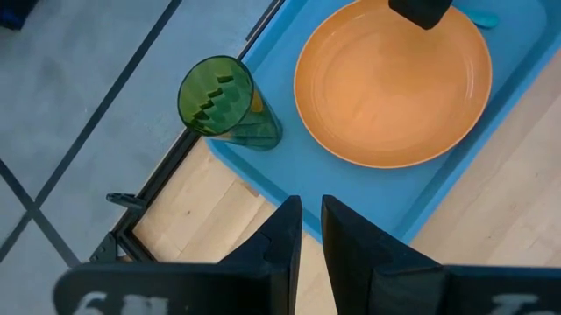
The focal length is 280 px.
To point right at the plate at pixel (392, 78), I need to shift fourteen centimetres to the right and three centimetres up.
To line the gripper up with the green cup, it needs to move eight centimetres to the left.
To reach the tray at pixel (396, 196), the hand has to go right.
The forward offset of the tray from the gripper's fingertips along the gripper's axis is twenty-four centimetres.
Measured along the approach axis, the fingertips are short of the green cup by twenty-seven centimetres.
